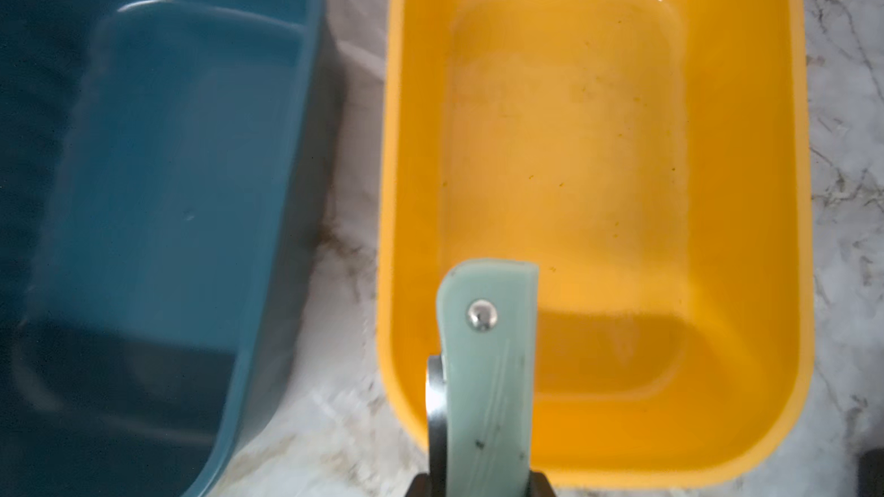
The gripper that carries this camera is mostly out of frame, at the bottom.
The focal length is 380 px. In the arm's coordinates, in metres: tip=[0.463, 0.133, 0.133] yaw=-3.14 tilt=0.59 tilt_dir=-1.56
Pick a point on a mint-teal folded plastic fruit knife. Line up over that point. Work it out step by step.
Mint-teal folded plastic fruit knife: at (482, 387)
Going straight down, the gripper lands at: (482, 494)
Gap right in the image: about 0.000 m
Gap up in the image: about 0.026 m
Image right, in the arm's axes = (cos(yaw), sin(yaw)) = (cos(-3.14), sin(-3.14)) = (-1.000, -0.002)
Image up, in the arm's axes = (-sin(yaw), cos(yaw)) = (0.002, -1.000)
Move = gap right * image right + gap up * image up = 0.000 * (-1.000, -0.002) + 0.026 * (0.002, -1.000) = (0.000, -0.026) m
Goal = tip + move = (0.463, 0.133) + (0.000, -0.026) = (0.463, 0.107) m
Length of the move = sqrt(0.000^2 + (-0.026)^2) = 0.026 m
Lined up before moving (within 0.02 m)? 0.026 >= 0.02, so no
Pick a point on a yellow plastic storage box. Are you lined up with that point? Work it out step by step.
Yellow plastic storage box: at (791, 234)
Going straight down, the gripper lands at: (482, 494)
Gap right in the image: about 0.119 m
Gap up in the image: about 0.073 m
Image right, in the arm's axes = (cos(yaw), sin(yaw)) = (cos(-3.14), sin(-3.14)) = (-1.000, -0.002)
Image up, in the arm's axes = (-sin(yaw), cos(yaw)) = (0.002, -1.000)
Move = gap right * image right + gap up * image up = 0.119 * (-1.000, -0.002) + 0.073 * (0.002, -1.000) = (-0.119, -0.073) m
Goal = tip + move = (0.463, 0.133) + (-0.119, -0.073) = (0.344, 0.060) m
Length of the move = sqrt((-0.119)^2 + (-0.073)^2) = 0.140 m
Lined up (within 0.02 m)? 0.140 >= 0.02, so no
